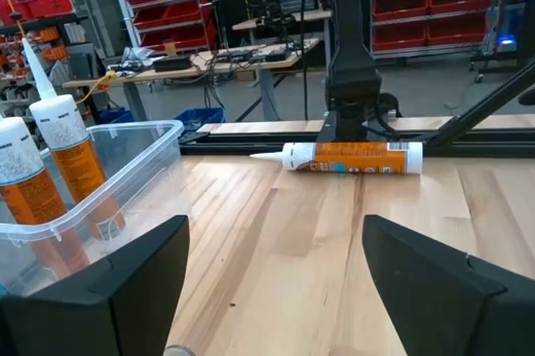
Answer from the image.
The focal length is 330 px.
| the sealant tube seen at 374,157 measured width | 47 mm |
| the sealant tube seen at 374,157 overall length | 287 mm |
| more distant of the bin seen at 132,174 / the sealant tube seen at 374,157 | The sealant tube |
